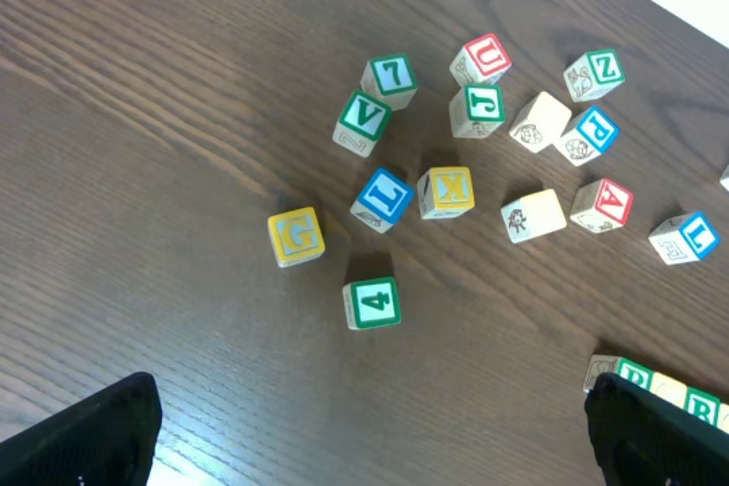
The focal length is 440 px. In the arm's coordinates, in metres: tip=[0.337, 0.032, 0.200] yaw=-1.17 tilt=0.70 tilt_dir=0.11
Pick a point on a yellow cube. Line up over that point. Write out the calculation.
Yellow cube: pixel (293, 227)
Going straight down, the gripper lands at: (296, 355)
Error right in the picture ~ -0.006 m
Error up in the picture ~ 0.080 m
Picture right, in the arm's axes = (cos(yaw), sin(yaw)) = (cos(-1.17), sin(-1.17)) = (0.390, -0.921)
Picture up, in the arm's axes = (-sin(yaw), cos(yaw)) = (0.921, 0.390)
Move = error right * picture right + error up * picture up = -0.006 * (0.390, -0.921) + 0.080 * (0.921, 0.390) = (0.071, 0.037) m
Goal = tip + move = (0.337, 0.032) + (0.071, 0.037) = (0.408, 0.069) m
Distance to move = sqrt(0.071**2 + 0.037**2) = 0.080 m
Lined up already (within 0.02 m)? 0.080 >= 0.02, so no
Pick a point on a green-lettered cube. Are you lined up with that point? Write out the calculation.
Green-lettered cube: pixel (371, 303)
Going straight down, the gripper lands at: (296, 355)
Error right in the picture ~ 0.045 m
Error up in the picture ~ 0.033 m
Picture right, in the arm's axes = (cos(yaw), sin(yaw)) = (cos(-1.17), sin(-1.17)) = (0.390, -0.921)
Picture up, in the arm's axes = (-sin(yaw), cos(yaw)) = (0.921, 0.390)
Move = error right * picture right + error up * picture up = 0.045 * (0.390, -0.921) + 0.033 * (0.921, 0.390) = (0.048, -0.029) m
Goal = tip + move = (0.337, 0.032) + (0.048, -0.029) = (0.385, 0.003) m
Distance to move = sqrt(0.048**2 + (-0.029)**2) = 0.056 m
Lined up (within 0.02 m)? 0.056 >= 0.02, so no
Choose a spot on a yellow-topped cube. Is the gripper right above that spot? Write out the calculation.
Yellow-topped cube: pixel (446, 195)
Going straight down, the gripper lands at: (296, 355)
Error right in the picture ~ 0.096 m
Error up in the picture ~ 0.109 m
Picture right, in the arm's axes = (cos(yaw), sin(yaw)) = (cos(-1.17), sin(-1.17)) = (0.390, -0.921)
Picture up, in the arm's axes = (-sin(yaw), cos(yaw)) = (0.921, 0.390)
Move = error right * picture right + error up * picture up = 0.096 * (0.390, -0.921) + 0.109 * (0.921, 0.390) = (0.138, -0.046) m
Goal = tip + move = (0.337, 0.032) + (0.138, -0.046) = (0.475, -0.014) m
Distance to move = sqrt(0.138**2 + (-0.046)**2) = 0.145 m
Lined up (within 0.02 m)? 0.145 >= 0.02, so no
